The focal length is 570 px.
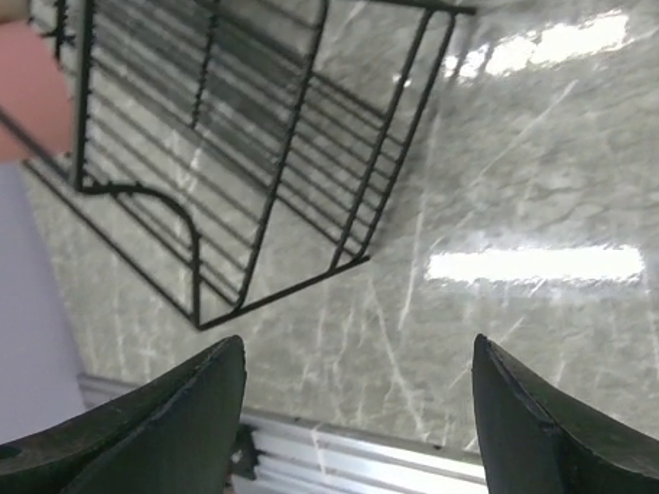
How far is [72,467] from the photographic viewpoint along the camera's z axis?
0.071 meters

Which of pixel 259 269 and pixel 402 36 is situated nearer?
pixel 402 36

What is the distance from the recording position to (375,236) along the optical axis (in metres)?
0.448

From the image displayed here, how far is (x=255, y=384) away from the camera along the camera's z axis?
1.979 feet

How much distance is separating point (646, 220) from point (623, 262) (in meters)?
0.029

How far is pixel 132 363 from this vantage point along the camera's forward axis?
2.526 feet

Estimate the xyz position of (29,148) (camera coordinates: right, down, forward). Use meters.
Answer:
(-0.116, -0.038, 0.231)

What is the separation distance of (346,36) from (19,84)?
21.3 centimetres

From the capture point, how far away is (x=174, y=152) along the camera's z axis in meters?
0.586

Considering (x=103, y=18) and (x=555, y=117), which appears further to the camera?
(x=103, y=18)

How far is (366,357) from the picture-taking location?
1.599 ft

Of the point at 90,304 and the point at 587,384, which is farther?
the point at 90,304

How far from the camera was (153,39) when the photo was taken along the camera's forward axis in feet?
1.837

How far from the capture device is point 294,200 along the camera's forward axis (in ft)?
1.625

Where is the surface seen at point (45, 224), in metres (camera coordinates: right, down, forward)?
(-0.392, -0.030, 0.819)

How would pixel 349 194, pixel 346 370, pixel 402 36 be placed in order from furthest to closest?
pixel 346 370, pixel 349 194, pixel 402 36

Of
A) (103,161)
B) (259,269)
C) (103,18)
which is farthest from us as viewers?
(103,161)

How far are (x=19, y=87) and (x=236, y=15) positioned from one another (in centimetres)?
18.8

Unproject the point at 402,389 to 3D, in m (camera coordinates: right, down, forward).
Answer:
(0.062, 0.120, 0.470)

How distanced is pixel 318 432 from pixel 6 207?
563mm

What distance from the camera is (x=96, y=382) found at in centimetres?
85.4

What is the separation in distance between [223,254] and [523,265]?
304 millimetres

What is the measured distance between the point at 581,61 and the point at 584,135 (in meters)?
0.041
